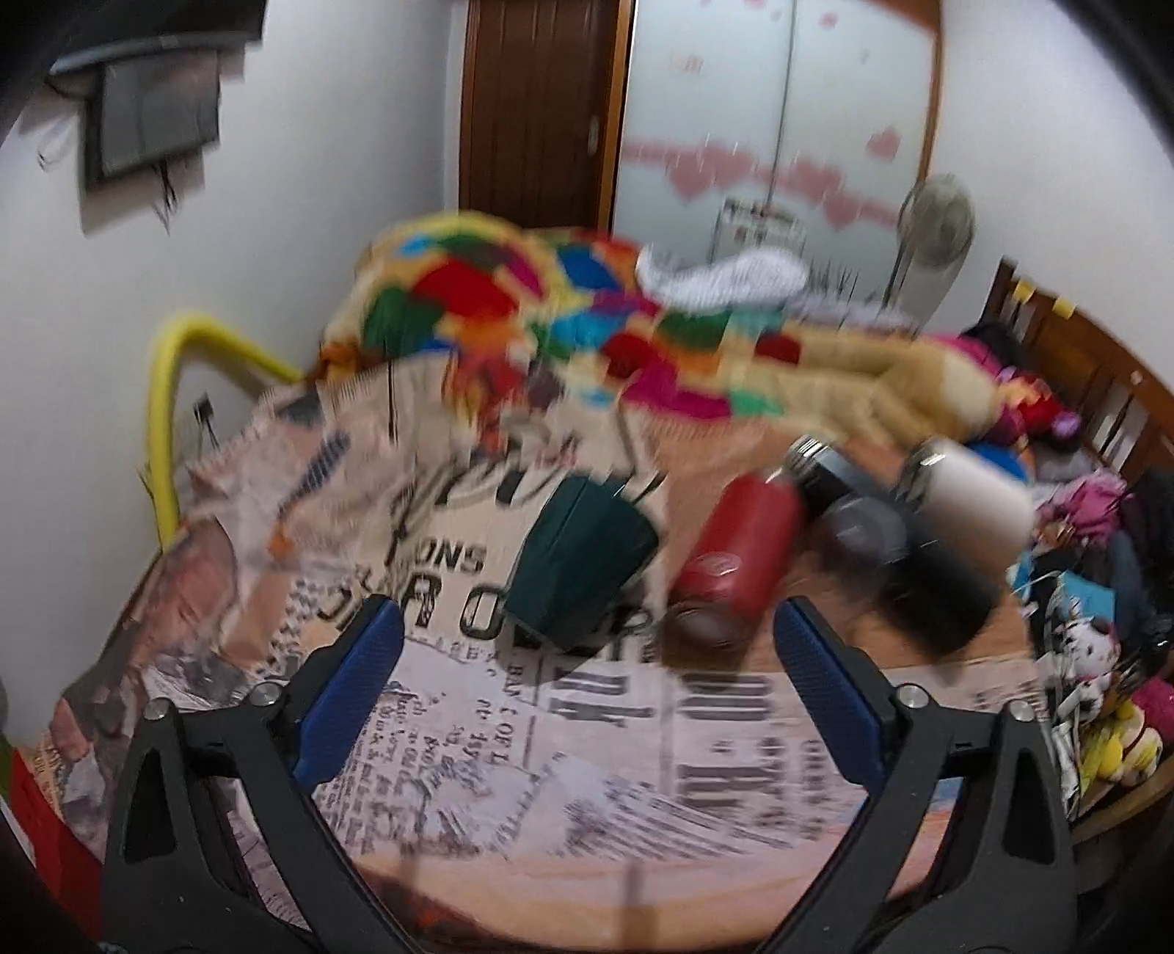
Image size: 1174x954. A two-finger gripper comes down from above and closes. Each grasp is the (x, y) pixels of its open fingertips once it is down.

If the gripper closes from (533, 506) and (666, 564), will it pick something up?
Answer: Yes

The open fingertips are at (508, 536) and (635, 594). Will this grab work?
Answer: Yes

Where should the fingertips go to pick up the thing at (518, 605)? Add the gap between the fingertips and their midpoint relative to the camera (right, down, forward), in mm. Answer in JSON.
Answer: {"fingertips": [[531, 509], [653, 575]], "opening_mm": 85, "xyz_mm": [1, 39, 261]}

